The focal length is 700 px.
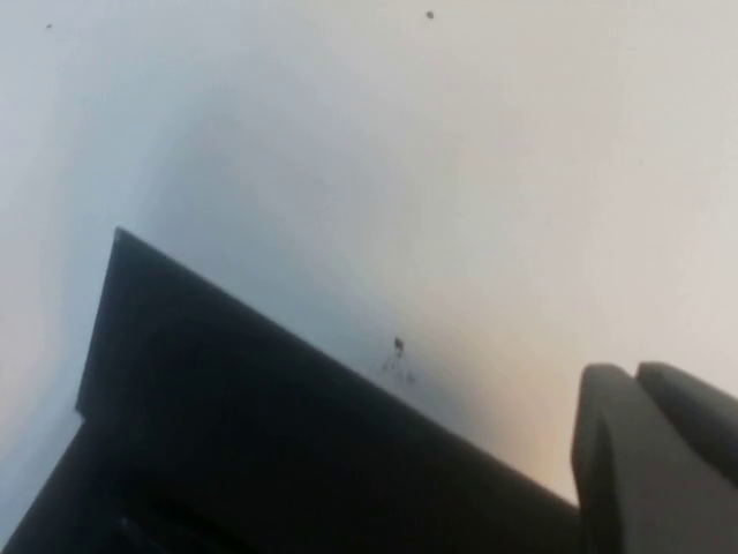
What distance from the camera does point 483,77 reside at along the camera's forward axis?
10.94 inches

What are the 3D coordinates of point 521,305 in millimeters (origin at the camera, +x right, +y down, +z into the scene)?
(58, 5, 260)

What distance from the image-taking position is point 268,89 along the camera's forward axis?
0.915 feet

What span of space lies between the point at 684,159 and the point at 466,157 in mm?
80

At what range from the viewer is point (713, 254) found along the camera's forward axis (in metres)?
0.254

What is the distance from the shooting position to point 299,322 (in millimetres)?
263

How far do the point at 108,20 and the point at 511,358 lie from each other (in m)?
0.214

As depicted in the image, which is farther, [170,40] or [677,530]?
[170,40]

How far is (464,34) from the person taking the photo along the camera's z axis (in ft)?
0.925

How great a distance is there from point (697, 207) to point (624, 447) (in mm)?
197

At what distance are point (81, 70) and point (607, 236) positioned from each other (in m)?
0.221

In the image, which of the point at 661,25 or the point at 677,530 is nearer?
the point at 677,530

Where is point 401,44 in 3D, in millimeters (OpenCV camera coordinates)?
(14, -99, 282)

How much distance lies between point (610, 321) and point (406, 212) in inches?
3.33

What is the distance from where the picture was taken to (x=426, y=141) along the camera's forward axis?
0.271 m

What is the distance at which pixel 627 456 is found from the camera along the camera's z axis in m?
0.087

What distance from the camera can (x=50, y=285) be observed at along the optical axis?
0.925ft

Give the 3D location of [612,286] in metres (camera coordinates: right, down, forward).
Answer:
(0.090, -0.002, 0.258)

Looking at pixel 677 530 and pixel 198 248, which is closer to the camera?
pixel 677 530

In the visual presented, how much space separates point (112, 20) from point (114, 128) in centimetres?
4.7

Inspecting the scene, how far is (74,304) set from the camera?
0.279 meters
